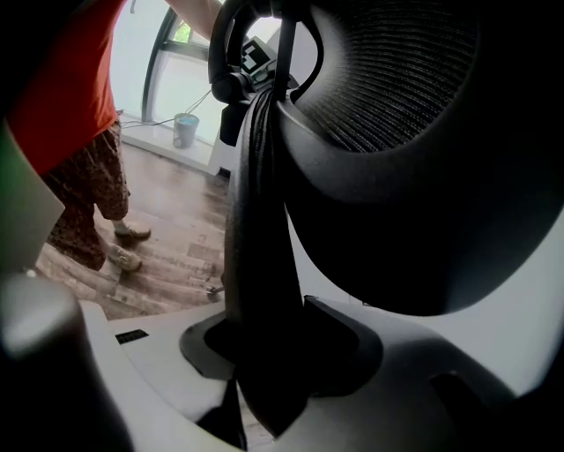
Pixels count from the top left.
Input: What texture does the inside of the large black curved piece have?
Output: Fine ridges
Input: I want to know how far the blue bucket at pixel (185, 131) is from the camera. Tell me briefly.
Output: Somewhere near 864mm.
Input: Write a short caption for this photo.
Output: A robot's view past black hardware, with a person in a red top standing nearby.
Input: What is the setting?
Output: It is an indoor room with a wood-look floor and a bright window.
Input: How far off is pixel (202, 267) from whoever took this picture? Tell me briefly.
Output: Looks like 792mm.
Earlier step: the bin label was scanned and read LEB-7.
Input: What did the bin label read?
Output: The bin label read LEB-7.
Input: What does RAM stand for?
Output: Random access memory
